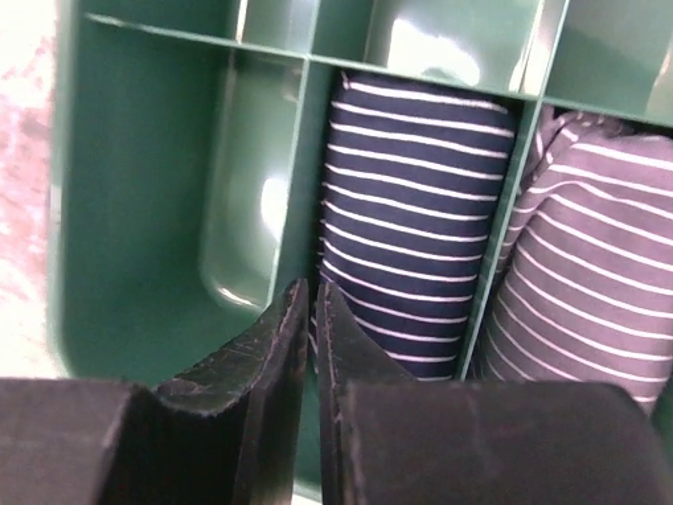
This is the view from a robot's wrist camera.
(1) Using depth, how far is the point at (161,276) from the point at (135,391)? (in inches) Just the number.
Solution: 6.7
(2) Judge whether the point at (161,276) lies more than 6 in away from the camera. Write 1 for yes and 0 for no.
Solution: 1
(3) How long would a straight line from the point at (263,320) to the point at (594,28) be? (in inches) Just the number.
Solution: 5.9
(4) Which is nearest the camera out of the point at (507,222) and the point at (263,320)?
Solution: point at (263,320)
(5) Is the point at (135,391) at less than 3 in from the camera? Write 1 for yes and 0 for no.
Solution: 1
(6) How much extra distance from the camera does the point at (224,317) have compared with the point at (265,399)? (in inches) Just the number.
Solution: 5.6
